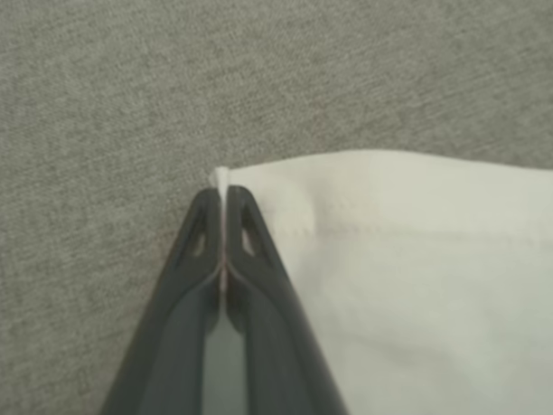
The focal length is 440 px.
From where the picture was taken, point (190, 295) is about 7.5 cm away.
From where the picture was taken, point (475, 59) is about 12.0 cm away.
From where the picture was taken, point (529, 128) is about 11.5 cm away.
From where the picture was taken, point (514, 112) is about 11.6 cm away.
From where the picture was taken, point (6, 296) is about 9.2 cm away.
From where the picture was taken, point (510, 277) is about 10.1 cm away.
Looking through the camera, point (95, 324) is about 9.2 cm away.
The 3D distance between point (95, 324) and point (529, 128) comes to 11.2 cm.
